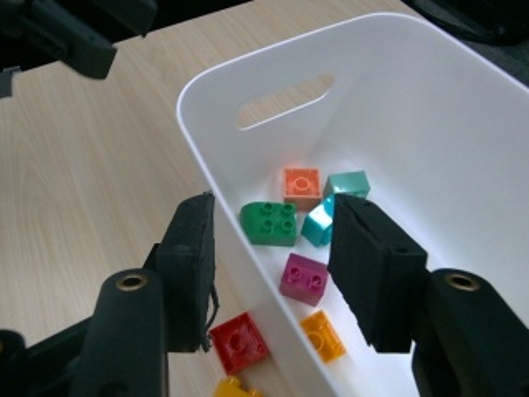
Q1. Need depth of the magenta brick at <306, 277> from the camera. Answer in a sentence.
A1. Judging by eye, the magenta brick at <306, 277> is 26.2 centimetres from the camera.

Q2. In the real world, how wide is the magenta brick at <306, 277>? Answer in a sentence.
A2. Width-wise, the magenta brick at <306, 277> comes in at 3.1 centimetres.

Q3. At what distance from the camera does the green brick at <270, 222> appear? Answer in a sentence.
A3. The distance from the camera to the green brick at <270, 222> is 29.3 centimetres.

